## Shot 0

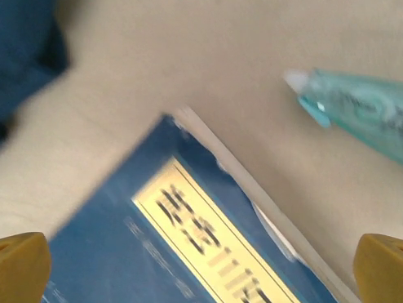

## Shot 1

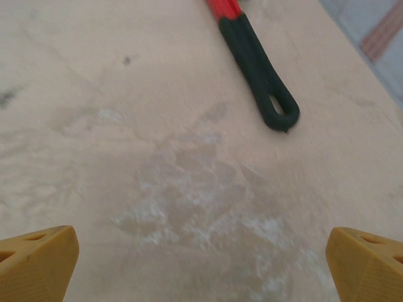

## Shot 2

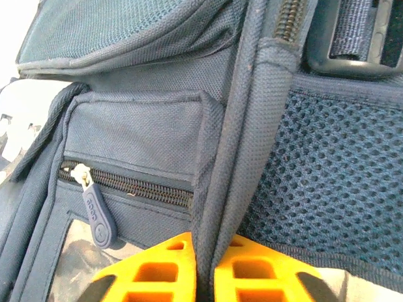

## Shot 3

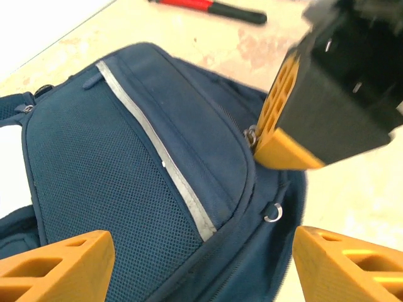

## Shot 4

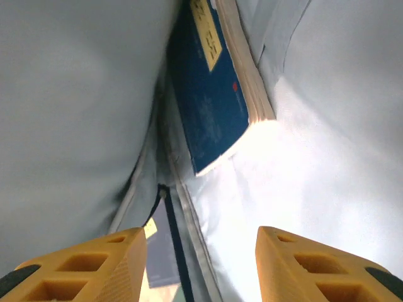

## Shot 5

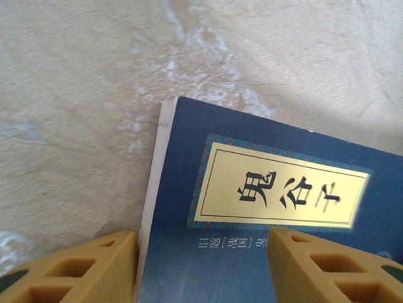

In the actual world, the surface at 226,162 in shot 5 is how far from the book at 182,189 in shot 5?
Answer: 0.018 m
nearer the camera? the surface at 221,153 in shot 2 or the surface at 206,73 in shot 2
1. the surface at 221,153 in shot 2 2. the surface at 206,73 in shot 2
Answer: 1
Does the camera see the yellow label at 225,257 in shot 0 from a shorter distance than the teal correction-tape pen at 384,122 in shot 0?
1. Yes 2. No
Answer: 2
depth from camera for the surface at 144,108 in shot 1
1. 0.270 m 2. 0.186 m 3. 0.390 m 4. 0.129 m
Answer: 2
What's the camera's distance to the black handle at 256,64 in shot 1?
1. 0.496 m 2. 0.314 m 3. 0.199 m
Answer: 3
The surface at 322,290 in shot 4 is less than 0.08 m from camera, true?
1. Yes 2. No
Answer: 1
